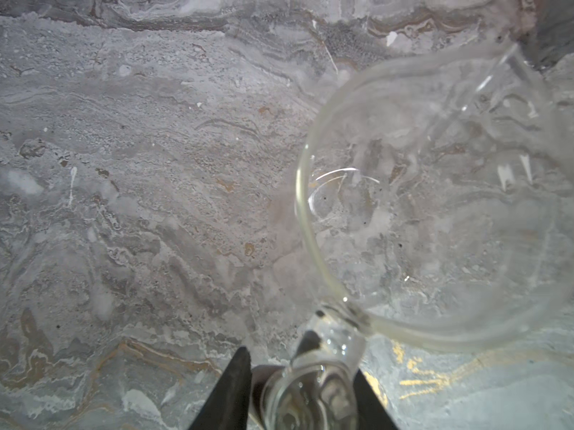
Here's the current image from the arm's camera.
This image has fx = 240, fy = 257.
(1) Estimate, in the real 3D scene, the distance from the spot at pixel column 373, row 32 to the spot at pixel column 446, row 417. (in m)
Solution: 0.263 meters.
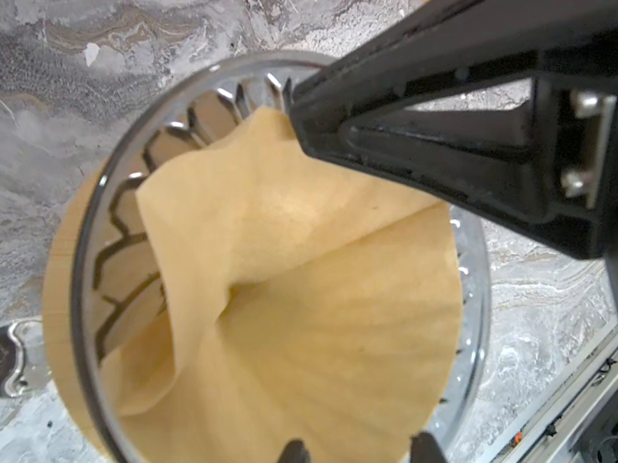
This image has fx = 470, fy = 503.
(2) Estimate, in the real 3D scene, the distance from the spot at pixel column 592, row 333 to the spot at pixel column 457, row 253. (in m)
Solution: 0.401 meters.
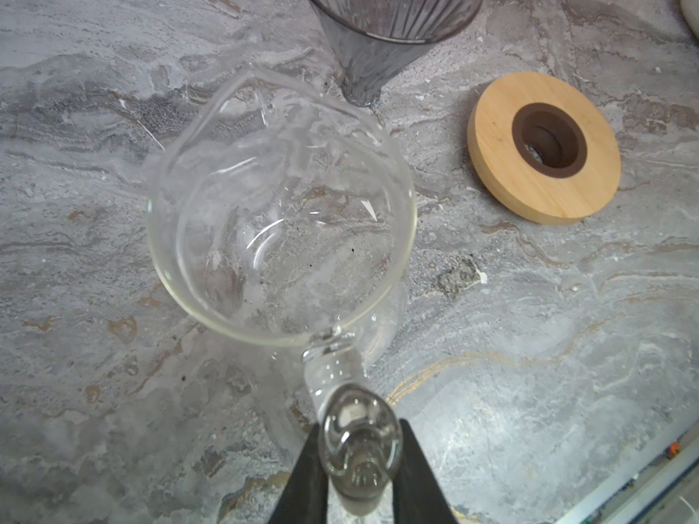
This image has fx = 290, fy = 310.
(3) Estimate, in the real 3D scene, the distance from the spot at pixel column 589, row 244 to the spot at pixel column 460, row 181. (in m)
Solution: 0.115 meters.
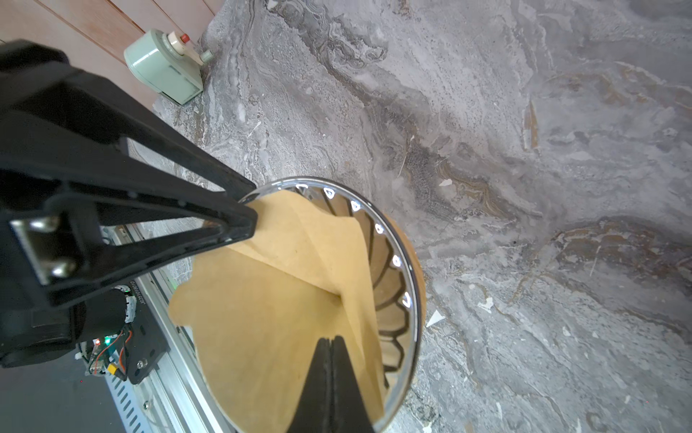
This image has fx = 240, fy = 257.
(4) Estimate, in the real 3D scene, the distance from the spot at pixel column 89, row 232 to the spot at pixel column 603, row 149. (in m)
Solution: 0.375 meters.
